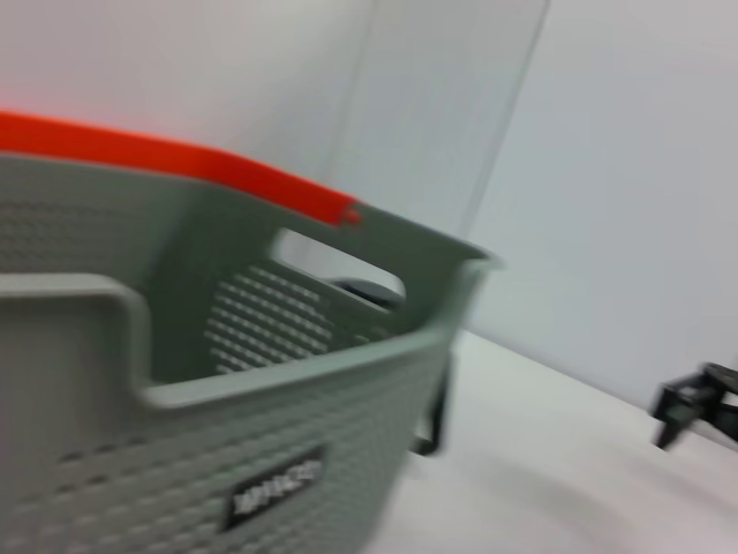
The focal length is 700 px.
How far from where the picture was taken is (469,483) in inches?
21.93

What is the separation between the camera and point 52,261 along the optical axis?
446mm

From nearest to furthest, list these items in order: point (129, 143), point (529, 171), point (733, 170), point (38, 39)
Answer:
point (38, 39), point (129, 143), point (733, 170), point (529, 171)

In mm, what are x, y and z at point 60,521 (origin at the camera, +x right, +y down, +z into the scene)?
(-84, 67, 197)

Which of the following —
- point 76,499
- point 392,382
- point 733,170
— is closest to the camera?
point 76,499

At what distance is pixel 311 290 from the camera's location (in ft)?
1.619

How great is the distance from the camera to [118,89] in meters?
0.458

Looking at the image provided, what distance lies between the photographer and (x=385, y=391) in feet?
1.084

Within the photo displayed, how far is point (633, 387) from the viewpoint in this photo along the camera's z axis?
0.893m

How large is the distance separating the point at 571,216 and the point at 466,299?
0.607m

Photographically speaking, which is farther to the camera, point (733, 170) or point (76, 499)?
point (733, 170)

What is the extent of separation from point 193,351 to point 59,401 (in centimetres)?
35.2

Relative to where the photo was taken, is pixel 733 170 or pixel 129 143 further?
pixel 733 170

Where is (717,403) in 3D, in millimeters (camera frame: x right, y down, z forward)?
(278, 95, 554)

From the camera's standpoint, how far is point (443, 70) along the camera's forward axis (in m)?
0.778

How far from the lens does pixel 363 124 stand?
0.695 metres

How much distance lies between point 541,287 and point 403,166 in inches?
11.30

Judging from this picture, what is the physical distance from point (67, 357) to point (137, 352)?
1.7cm

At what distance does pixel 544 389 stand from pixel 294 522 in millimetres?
596

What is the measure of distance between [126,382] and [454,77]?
690 mm

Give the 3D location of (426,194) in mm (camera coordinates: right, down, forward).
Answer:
(78, -107, 859)

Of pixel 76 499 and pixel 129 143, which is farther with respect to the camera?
pixel 129 143

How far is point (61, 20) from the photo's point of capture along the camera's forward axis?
412 mm
